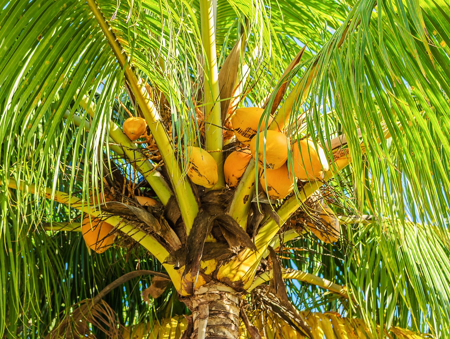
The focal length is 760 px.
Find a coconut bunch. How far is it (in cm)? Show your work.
Position in the image: (272, 154)
Endpoints: (234, 134), (320, 179)
Apparent span = √((320 - 234)² + (179 - 134)²) = 97 px
True span ≈ 46.3 cm
Depth = focal length × true span / apparent span = 760 × 46.3 / 97 = 362.8 cm
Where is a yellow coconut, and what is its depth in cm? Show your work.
Position in the image: (201, 167)
Endpoints: (191, 146), (211, 186)
Apparent span = √((211 - 191)² + (186 - 146)²) = 45 px
True span ≈ 22.4 cm
Depth = focal length × true span / apparent span = 760 × 22.4 / 45 = 378.3 cm
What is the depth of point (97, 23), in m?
3.612
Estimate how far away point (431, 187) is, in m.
3.003
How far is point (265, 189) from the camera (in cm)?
379.7
